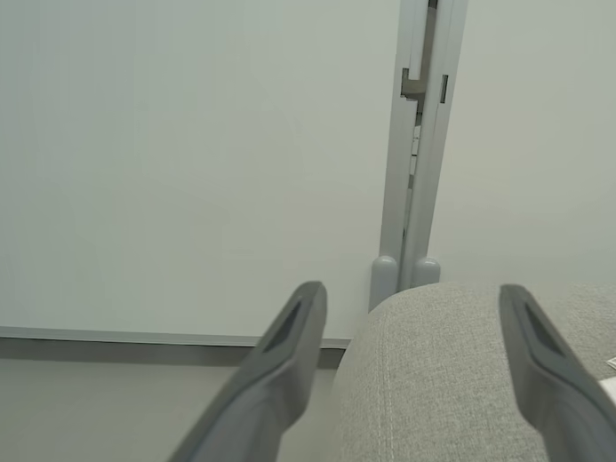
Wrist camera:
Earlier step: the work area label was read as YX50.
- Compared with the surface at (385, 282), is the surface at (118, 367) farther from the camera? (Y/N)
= Y
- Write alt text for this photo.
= Two gripper fingers in front of a rounded grey fabric object, with large white panels behind.
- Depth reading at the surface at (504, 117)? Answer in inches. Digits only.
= 21.8
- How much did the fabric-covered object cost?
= Can't tell from the photo.
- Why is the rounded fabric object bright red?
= It isn't red; the rounded fabric object is grey.
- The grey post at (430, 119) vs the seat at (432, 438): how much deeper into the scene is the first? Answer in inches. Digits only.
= 13.9
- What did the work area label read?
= The work area label read YX50.
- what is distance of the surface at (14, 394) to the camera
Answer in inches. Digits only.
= 28.4
